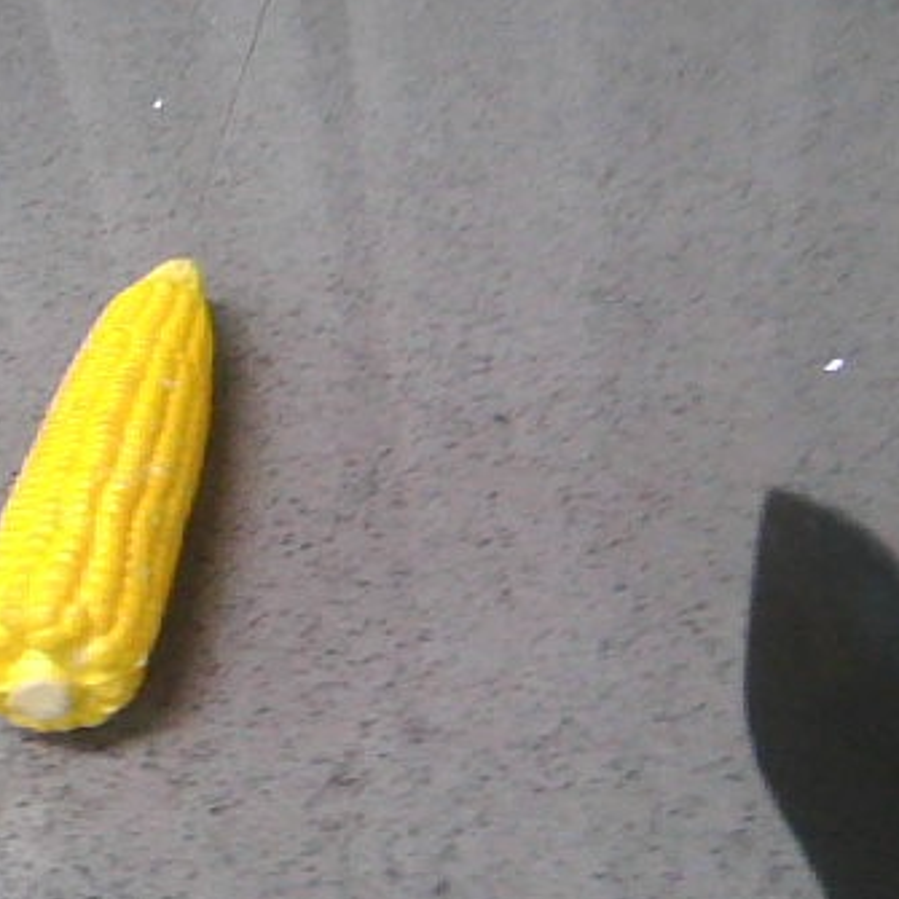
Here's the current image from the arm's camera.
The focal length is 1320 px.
In the left-right direction, the corn is displaced from the claw by 6.3 centimetres to the left.
To be level with the corn, the gripper must still advance 17.8 centimetres.
